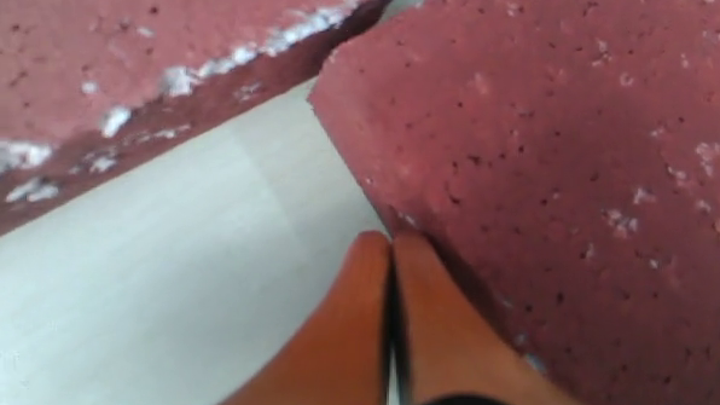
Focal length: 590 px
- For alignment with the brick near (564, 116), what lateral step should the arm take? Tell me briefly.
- For the brick near (564, 116): 3.4 centimeters right.
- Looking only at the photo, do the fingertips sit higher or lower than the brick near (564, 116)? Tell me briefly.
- The fingertips are lower in the photo.
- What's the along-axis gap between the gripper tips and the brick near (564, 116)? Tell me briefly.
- Roughly 1.0 centimeters ahead of the tips.
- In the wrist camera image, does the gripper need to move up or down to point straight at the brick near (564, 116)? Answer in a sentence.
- Nudge it up.
